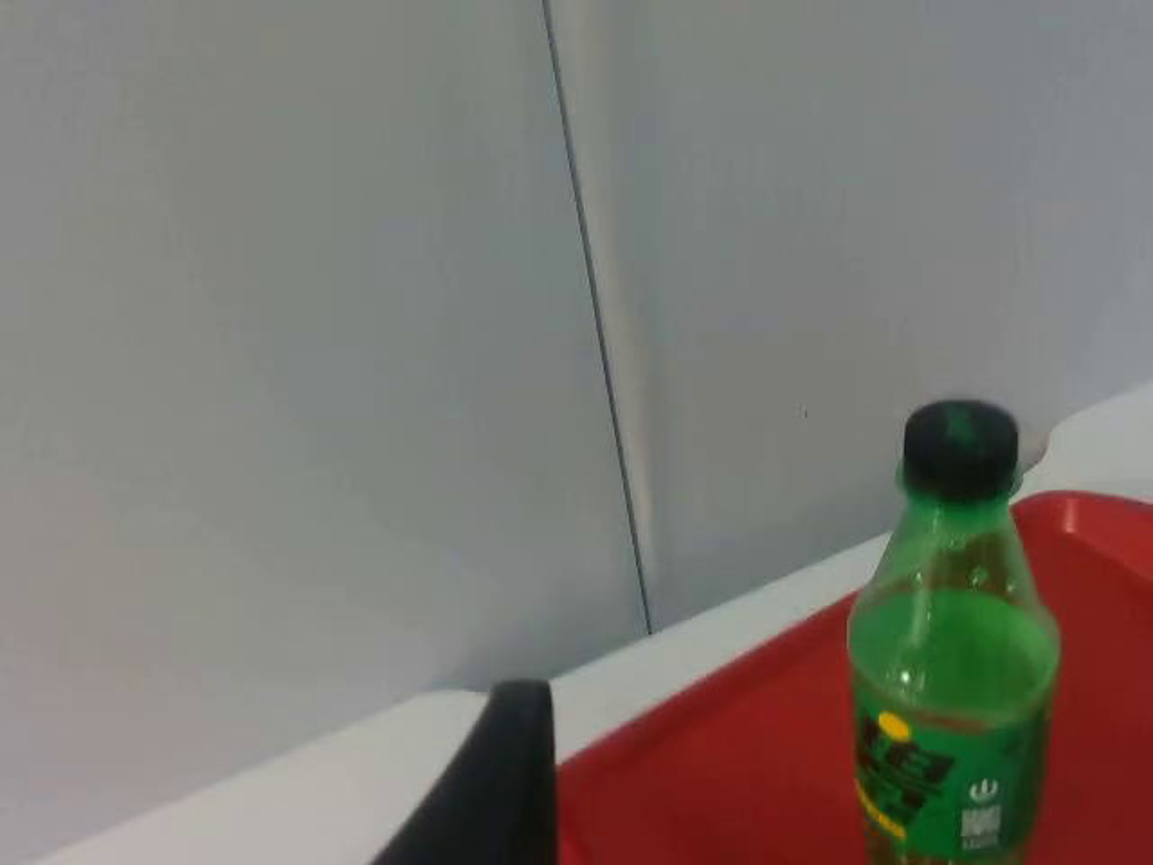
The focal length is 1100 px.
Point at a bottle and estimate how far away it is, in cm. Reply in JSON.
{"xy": [955, 644], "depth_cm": 31.9}
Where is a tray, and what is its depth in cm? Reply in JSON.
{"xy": [734, 773], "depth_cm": 50.9}
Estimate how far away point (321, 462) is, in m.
0.49
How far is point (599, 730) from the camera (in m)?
0.55
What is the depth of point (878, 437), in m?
0.64
